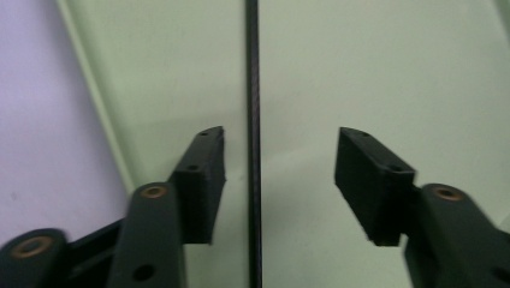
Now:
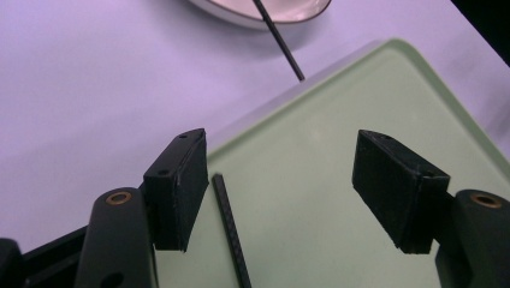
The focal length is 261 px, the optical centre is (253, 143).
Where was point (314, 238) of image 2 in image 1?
[337, 39]
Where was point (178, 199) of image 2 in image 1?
on the gripper
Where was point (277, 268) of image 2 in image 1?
[292, 38]
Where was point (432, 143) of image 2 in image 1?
[477, 41]
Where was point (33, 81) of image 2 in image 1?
out of view
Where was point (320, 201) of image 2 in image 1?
[352, 14]
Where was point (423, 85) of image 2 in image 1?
out of view
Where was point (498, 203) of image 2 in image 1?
on the gripper
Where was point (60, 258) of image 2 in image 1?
on the gripper
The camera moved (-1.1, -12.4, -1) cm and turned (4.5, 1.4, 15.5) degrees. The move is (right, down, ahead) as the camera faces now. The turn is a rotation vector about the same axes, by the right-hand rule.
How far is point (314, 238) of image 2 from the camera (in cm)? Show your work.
In image 1: (337, 39)
Lens distortion: small
With the camera's turn undone = (337, 39) rotated by (-4.5, -1.4, -15.5) degrees = (301, 45)
Disparity in y = 45 − 238 = -193 px
Pixels from centre = 45 − 143 = -98 px
Depth = (focal length × move down − pixels from centre × move ahead) / disparity = (261 × (-12.4) − (-98) × (-1)) / (-193) = (-3236.4 − 98) / (-193) = -3334.4 / (-193) = 17.3 cm
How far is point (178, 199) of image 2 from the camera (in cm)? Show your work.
In image 1: it moves with the camera, so can't triangulate
Estimated depth ≈ 7.2 cm
